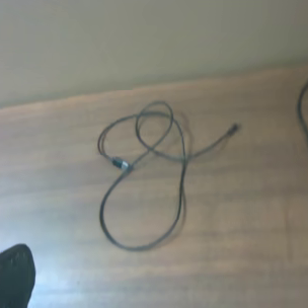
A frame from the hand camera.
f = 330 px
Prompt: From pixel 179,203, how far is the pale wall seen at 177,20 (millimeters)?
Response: That's roughly 319 mm.

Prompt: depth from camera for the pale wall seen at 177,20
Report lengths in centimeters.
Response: 57.1 cm from the camera.

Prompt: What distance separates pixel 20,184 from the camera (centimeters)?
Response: Roughly 60.0 cm from the viewpoint.

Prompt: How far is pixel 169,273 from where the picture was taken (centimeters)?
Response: The camera is 43.2 cm from pixel 169,273.

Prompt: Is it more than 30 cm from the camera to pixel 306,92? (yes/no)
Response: yes

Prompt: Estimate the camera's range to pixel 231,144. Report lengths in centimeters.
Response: Somewhere near 52.9 cm.

